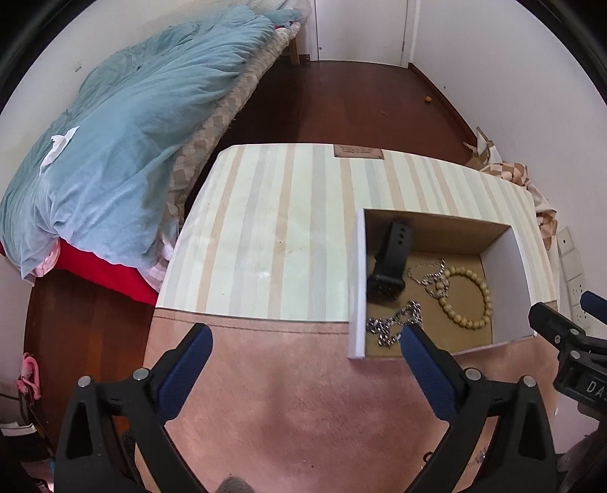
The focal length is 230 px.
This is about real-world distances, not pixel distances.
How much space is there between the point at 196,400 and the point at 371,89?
1.816m

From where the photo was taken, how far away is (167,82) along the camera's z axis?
275mm

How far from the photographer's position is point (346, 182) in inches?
11.62

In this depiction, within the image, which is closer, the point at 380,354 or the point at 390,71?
the point at 380,354

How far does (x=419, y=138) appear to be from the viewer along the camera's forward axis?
3.338 ft

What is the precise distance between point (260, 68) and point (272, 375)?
892 mm

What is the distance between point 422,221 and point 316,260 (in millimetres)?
118

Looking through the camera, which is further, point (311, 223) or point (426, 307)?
point (311, 223)

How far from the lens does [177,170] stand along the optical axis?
34.5 centimetres

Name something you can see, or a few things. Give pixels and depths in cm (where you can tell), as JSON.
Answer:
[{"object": "wooden bead bracelet", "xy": [482, 300]}, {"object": "pink cloth", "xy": [304, 398], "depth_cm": 19.1}, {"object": "open cardboard box", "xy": [508, 266]}, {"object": "chunky silver chain", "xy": [395, 326]}, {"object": "black watch strap", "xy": [391, 258], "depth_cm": 18.3}, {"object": "blue duvet", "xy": [114, 133]}]

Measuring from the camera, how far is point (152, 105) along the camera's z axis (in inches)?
9.45

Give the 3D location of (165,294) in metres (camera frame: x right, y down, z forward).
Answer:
(-0.169, 0.045, 0.242)

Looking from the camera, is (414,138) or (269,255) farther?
(414,138)

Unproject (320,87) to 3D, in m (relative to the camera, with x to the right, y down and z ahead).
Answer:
(0.107, -1.192, 1.308)

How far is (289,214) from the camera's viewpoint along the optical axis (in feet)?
0.916

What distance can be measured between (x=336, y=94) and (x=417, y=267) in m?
1.466

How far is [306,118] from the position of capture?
1112mm

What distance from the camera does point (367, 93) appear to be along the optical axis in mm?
1250
